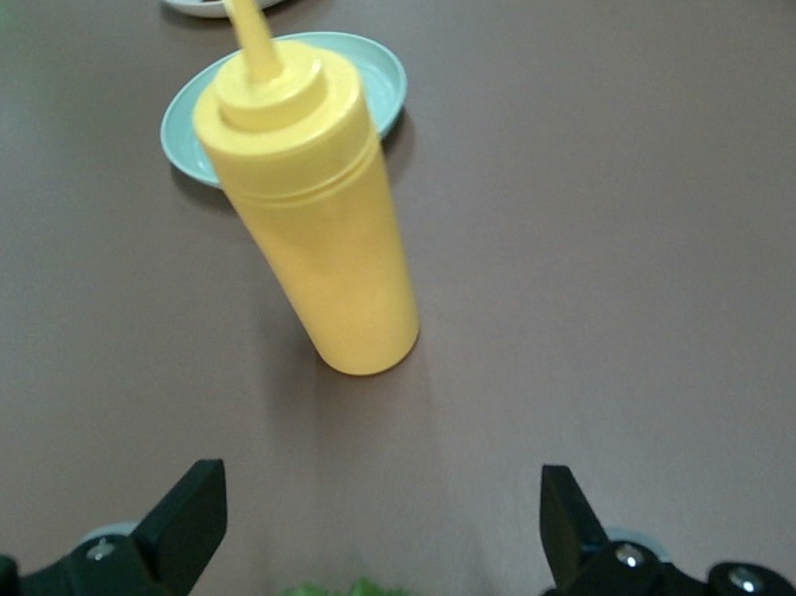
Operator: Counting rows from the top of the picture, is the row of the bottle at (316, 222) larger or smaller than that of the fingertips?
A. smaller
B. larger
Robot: A
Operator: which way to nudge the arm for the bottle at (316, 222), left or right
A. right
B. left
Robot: B
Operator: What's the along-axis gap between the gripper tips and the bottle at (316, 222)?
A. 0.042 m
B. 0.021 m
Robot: A
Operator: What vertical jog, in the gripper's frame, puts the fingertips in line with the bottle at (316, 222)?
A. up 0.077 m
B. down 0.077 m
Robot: A
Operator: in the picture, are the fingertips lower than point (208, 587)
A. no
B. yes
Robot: A
